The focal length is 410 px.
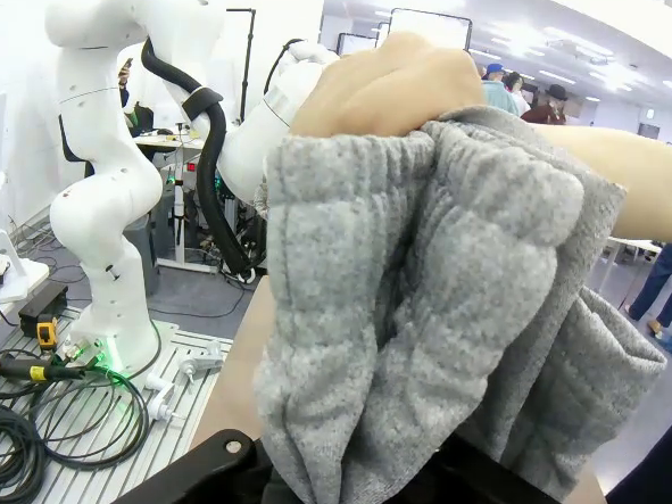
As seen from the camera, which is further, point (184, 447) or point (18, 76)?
point (18, 76)

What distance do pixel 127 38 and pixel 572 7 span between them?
4.269m

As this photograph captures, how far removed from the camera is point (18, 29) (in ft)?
6.233

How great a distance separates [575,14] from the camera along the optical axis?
3.444 meters

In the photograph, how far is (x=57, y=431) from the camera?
0.553m

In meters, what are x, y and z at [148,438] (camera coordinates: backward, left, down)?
(-0.604, 0.320, 0.314)

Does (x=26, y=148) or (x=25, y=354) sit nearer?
(x=25, y=354)

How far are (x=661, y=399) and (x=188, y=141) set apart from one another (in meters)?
3.128

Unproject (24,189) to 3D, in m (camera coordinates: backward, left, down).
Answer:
(-2.456, 2.327, -0.492)

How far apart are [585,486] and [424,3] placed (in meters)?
5.382

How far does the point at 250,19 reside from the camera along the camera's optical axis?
2171 millimetres

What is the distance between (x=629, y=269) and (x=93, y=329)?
15.252 feet

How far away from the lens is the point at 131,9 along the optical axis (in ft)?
1.680

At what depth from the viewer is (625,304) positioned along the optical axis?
112.11 inches

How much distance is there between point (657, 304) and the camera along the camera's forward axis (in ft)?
9.313

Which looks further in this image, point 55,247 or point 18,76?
point 55,247

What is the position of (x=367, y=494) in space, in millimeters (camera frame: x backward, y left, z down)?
(-78, -7, 52)

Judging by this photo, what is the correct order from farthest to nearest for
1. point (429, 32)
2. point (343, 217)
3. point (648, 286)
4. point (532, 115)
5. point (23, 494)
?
point (429, 32) → point (532, 115) → point (648, 286) → point (23, 494) → point (343, 217)

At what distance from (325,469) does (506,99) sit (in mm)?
4081

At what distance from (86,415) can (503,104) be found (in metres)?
3.910

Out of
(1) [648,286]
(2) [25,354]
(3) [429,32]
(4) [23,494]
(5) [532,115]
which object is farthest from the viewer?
(3) [429,32]

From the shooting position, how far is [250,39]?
2216mm

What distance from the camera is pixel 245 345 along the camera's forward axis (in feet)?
2.216
